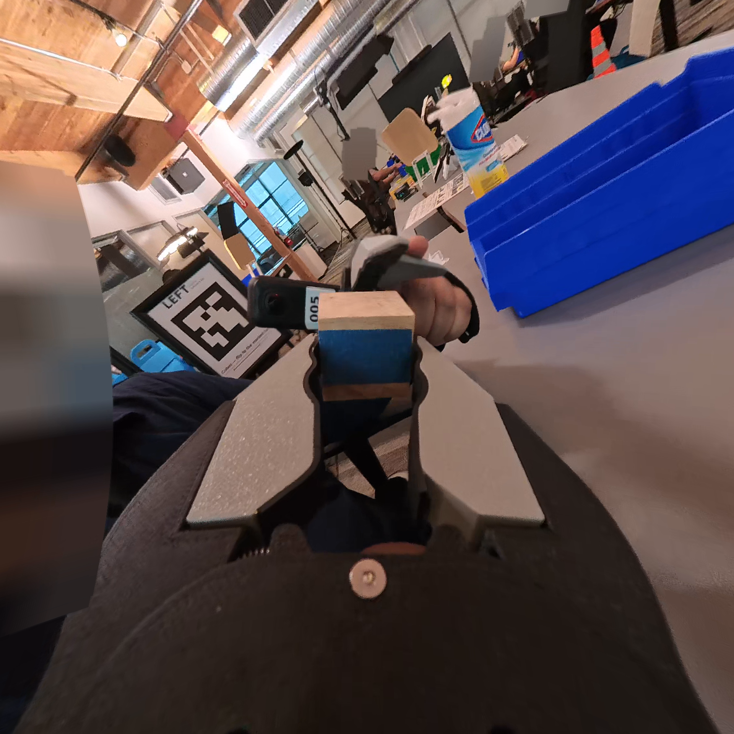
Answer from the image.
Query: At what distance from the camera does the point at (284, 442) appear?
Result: 79 mm
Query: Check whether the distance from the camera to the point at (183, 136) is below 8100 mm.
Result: Yes
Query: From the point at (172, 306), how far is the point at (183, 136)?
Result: 4921 mm
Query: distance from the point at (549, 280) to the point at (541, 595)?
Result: 357 mm
